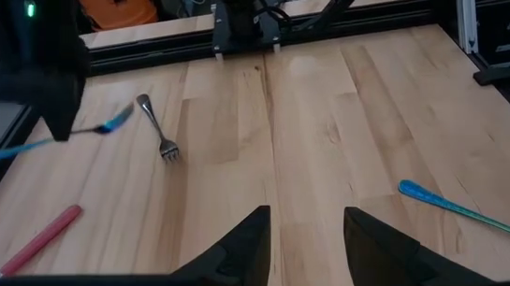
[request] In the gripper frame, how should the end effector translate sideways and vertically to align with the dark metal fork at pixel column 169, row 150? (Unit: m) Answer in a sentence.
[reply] The sideways and vertical offset from the gripper's axis to the dark metal fork at pixel column 169, row 150 is 0.174 m left and 0.062 m down.
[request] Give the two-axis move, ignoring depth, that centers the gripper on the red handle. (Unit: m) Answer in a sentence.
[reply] Depth aside, aligning with the red handle needs a move of 0.288 m left and 0.131 m down.
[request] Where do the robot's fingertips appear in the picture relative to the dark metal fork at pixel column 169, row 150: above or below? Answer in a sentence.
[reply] The robot's fingertips appear below the dark metal fork at pixel column 169, row 150 in the picture.
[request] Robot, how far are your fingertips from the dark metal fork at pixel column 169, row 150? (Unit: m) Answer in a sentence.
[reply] The gap between the jaw tips and the dark metal fork at pixel column 169, row 150 is about 0.358 m.
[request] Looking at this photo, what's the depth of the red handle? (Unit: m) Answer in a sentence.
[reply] The range from the camera to the red handle is 0.356 m.
